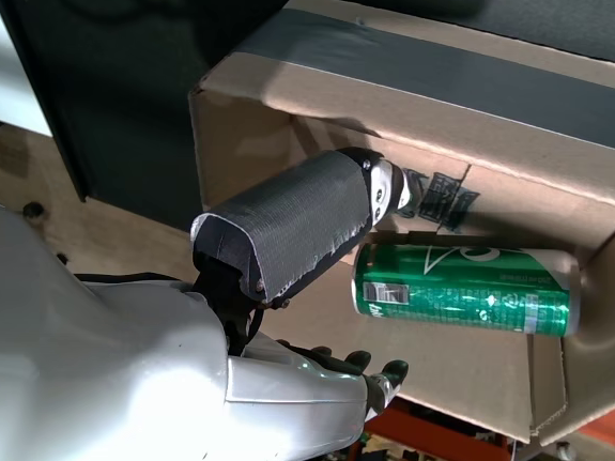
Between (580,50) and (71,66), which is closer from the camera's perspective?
(580,50)

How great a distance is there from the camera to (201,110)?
162mm

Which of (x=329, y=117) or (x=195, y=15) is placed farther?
(x=195, y=15)

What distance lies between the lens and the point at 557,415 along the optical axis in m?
0.24

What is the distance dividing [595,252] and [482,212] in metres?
0.07

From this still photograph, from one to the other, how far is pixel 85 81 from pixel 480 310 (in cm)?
30.9

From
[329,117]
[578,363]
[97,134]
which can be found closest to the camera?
[329,117]

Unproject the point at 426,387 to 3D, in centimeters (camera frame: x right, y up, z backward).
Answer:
(7.9, -10.4, -27.7)

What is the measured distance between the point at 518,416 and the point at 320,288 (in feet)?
0.51

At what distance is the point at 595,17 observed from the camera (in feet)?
0.58

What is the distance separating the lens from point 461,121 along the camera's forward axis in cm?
14.3

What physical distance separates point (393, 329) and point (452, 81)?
0.19 meters

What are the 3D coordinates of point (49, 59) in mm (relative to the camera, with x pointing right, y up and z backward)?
(-184, 122, -301)

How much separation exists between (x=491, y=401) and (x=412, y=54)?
8.87 inches

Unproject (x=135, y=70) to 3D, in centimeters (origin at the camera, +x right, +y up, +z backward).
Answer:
(-11.5, 10.7, -28.1)

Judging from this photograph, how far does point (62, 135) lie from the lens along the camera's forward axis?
35.0cm

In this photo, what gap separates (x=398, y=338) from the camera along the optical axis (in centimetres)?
29.6

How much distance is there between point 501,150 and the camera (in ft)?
0.44

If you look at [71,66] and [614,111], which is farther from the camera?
[71,66]

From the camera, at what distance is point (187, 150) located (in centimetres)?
31.4

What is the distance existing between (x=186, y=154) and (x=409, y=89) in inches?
8.18

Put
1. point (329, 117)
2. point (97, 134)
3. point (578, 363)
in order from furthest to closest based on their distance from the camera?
point (97, 134)
point (578, 363)
point (329, 117)

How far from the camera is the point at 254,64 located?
0.512ft
